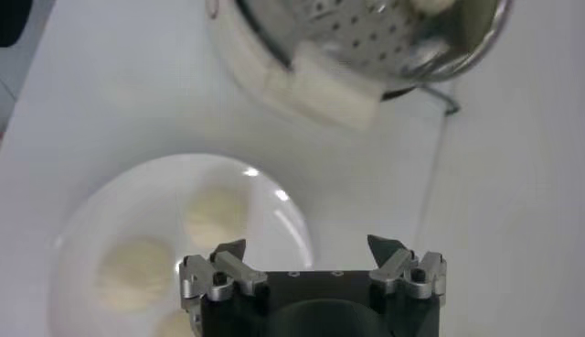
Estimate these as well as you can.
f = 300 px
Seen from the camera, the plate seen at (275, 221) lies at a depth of 41.9 cm.
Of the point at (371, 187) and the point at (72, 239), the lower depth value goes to the point at (72, 239).
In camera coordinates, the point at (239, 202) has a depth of 40.4 cm.
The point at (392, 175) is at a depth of 51.0 cm.
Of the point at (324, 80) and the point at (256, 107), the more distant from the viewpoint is the point at (256, 107).
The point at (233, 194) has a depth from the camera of 40.0 cm.
